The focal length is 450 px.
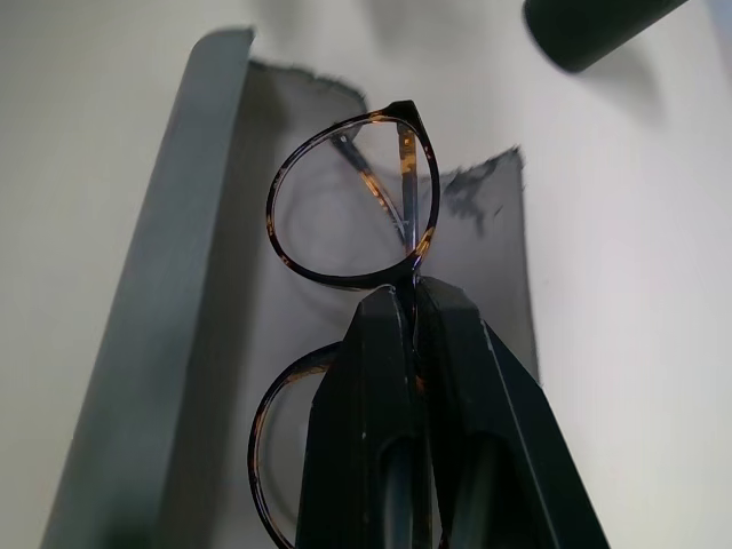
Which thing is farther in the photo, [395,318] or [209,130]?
[209,130]

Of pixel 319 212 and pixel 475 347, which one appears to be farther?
pixel 319 212

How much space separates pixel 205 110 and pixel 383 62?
11.0cm

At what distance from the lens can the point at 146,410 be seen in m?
0.090

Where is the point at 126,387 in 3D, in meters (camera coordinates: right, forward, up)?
(-0.048, 0.091, -0.023)

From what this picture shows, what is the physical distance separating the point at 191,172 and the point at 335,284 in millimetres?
44

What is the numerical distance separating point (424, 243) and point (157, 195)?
0.064 metres

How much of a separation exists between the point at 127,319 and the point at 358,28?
16.5 cm

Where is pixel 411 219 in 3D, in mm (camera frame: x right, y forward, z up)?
(12, 113, 14)

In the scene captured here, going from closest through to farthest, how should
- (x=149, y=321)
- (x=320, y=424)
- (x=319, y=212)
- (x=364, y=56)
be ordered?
(x=320, y=424)
(x=149, y=321)
(x=319, y=212)
(x=364, y=56)

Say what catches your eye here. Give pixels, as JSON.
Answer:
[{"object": "wire-rimmed glasses", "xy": [353, 207]}]

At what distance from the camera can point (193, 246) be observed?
10.2cm

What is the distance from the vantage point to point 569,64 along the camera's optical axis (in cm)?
28.9

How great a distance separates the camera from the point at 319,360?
112 mm

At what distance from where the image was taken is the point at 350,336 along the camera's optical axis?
0.250ft

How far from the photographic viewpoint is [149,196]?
10.6 cm

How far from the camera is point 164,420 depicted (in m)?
0.089

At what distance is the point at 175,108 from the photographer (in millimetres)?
115
